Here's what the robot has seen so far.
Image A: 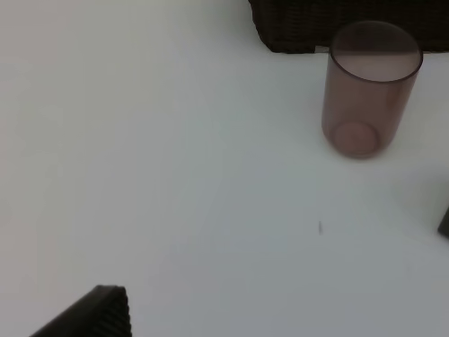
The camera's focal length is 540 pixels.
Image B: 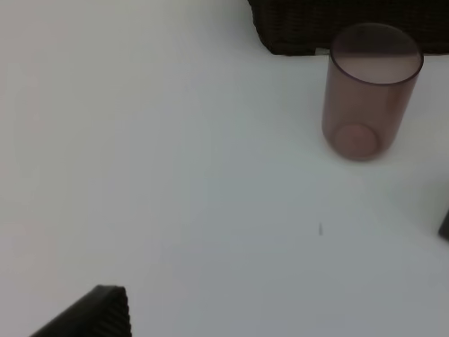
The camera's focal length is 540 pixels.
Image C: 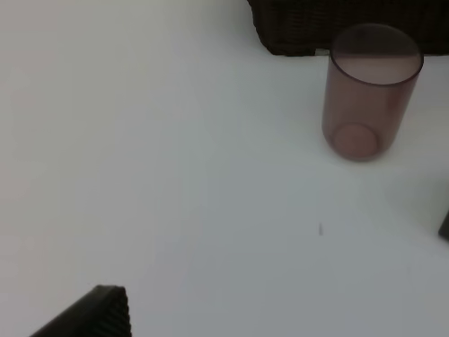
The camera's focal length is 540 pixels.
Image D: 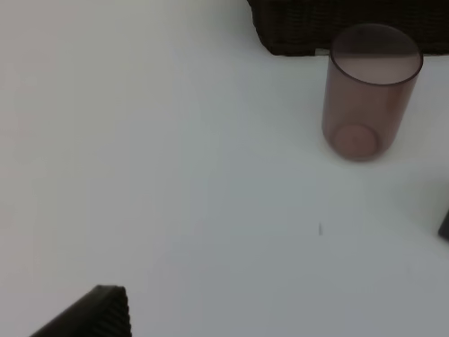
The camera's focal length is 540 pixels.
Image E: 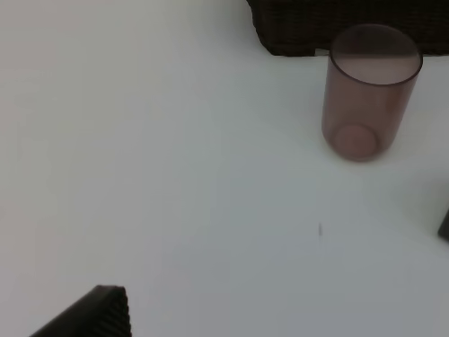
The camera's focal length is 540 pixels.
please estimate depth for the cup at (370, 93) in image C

38.6 cm

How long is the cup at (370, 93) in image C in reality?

11.2 cm

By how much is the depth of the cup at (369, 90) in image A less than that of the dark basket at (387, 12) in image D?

8.9 cm

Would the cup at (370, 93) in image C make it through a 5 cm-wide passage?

Nope

